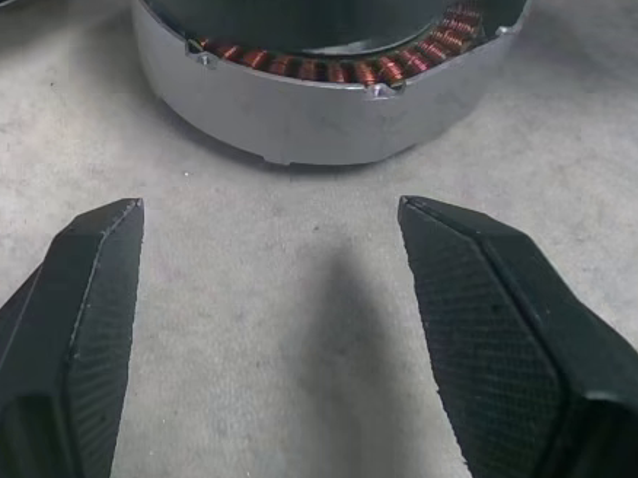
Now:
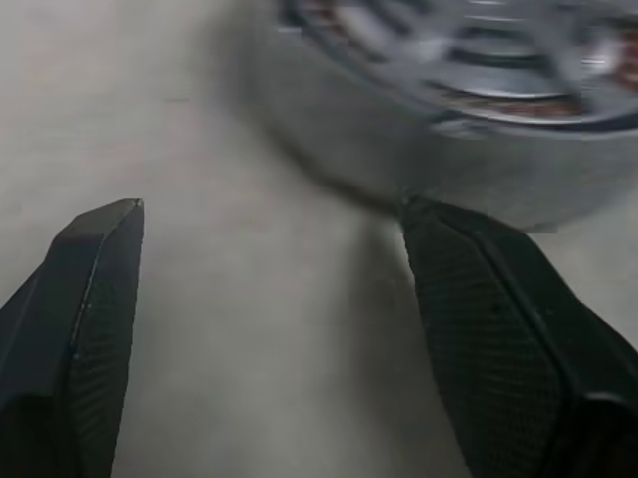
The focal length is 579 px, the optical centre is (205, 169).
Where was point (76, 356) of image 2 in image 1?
on the gripper
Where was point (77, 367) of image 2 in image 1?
on the gripper
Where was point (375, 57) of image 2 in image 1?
moved
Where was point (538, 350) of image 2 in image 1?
on the gripper
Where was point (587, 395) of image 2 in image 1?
on the gripper
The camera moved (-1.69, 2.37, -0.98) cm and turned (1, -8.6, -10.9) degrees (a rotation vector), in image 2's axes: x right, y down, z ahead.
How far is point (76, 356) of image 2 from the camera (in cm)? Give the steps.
Match in image 1: it moves with the camera, so can't triangulate
Depth by eye ≈ 6.3 cm
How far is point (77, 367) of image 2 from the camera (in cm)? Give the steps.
Match in image 1: it moves with the camera, so can't triangulate
Depth by eye ≈ 6.3 cm
